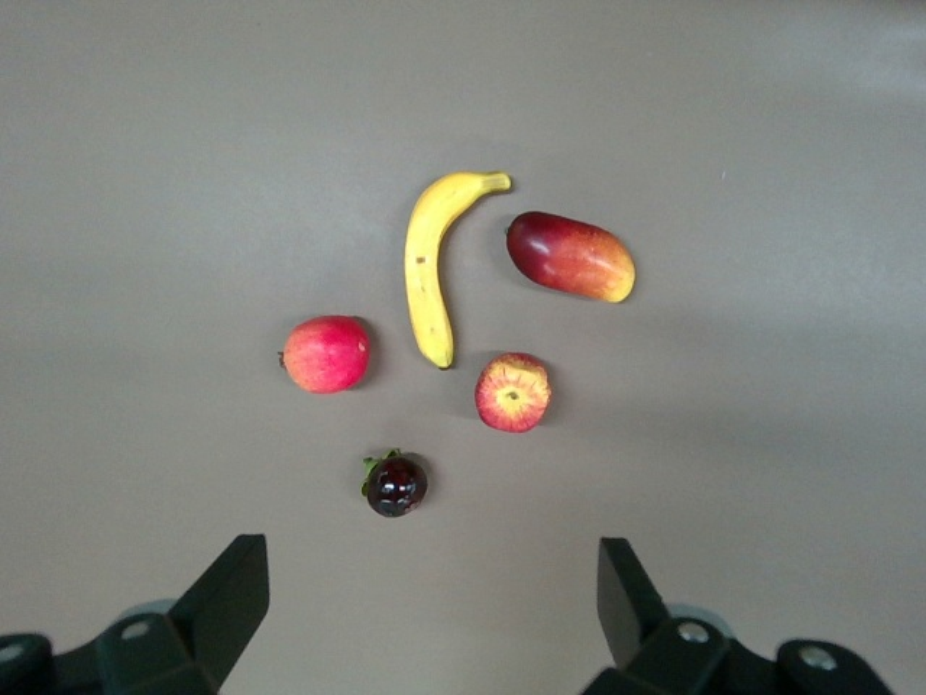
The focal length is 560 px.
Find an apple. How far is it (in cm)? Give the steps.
Location: (512, 387)
Edges: (501, 428), (525, 354)
Size in the image = sqrt((525 - 501)**2 + (428 - 354)**2) = 78 px
Real size ~ 7.4 cm
Distance = focal length * real size / size in the image = 560 * 7.4 / 78 = 53.1 cm
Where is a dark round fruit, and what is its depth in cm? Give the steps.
Location: (397, 484)
Edges: (381, 515), (409, 460)
Size in the image = sqrt((409 - 381)**2 + (515 - 460)**2) = 62 px
Real size ~ 5.8 cm
Distance = focal length * real size / size in the image = 560 * 5.8 / 62 = 52.4 cm
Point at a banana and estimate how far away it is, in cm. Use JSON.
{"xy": [452, 194], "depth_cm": 51.1}
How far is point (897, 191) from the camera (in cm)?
50.0
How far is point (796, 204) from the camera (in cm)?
51.0
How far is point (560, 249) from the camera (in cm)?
48.5
